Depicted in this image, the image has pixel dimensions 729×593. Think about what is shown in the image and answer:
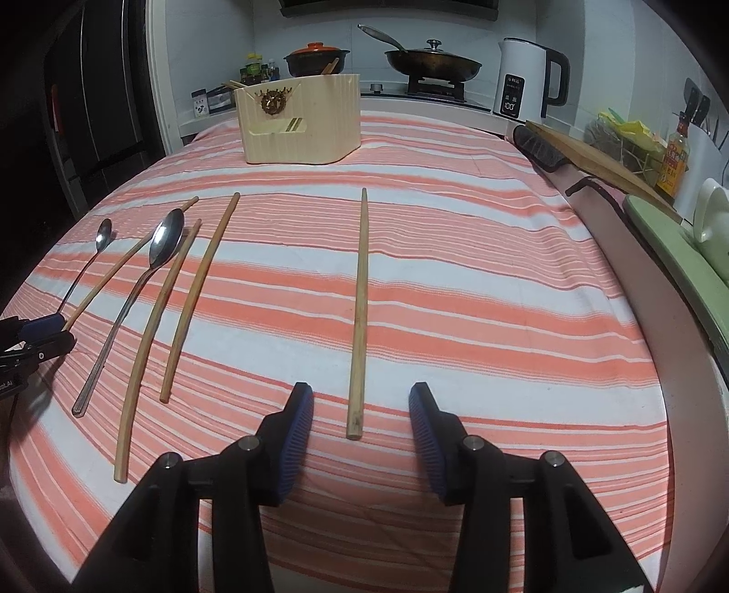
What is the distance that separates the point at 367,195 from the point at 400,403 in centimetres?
20.4

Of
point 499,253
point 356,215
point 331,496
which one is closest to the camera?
point 331,496

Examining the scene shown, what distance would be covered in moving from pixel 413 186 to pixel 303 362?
22.3 cm

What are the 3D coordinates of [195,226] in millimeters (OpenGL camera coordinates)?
(-156, 85, -224)

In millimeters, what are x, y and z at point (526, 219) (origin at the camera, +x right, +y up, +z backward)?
(165, 95, -231)

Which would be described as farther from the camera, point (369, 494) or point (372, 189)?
point (372, 189)

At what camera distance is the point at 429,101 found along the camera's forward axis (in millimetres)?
566

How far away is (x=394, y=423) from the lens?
0.115 meters

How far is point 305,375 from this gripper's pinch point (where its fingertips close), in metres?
0.028

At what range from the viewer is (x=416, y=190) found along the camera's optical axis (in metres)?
0.262

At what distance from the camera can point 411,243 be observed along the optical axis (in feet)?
0.659

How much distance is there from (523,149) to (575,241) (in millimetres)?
310

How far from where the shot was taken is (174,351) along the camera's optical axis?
0.447 ft

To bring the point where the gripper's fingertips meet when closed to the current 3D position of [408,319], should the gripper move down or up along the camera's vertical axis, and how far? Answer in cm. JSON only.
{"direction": "up", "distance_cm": 3.4}

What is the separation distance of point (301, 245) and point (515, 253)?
167 millimetres

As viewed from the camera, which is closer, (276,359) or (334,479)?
(334,479)

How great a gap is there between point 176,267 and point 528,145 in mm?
544

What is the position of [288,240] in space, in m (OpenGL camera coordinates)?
(-0.055, 0.058, -0.207)

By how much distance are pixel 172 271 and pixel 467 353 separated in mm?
214

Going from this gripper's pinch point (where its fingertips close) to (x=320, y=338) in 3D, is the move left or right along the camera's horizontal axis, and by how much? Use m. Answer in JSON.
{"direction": "left", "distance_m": 0.022}

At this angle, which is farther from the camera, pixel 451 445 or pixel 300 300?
pixel 300 300

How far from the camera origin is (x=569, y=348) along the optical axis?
13.3 centimetres

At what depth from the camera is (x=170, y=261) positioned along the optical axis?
0.198 m

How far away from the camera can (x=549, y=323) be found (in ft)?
0.481

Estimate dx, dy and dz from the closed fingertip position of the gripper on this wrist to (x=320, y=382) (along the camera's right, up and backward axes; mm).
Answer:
(-20, 5, 0)

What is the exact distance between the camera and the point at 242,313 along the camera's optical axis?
15.8 cm

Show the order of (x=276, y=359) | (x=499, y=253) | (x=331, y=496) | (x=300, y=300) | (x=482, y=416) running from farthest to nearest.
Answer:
(x=499, y=253) → (x=300, y=300) → (x=276, y=359) → (x=482, y=416) → (x=331, y=496)
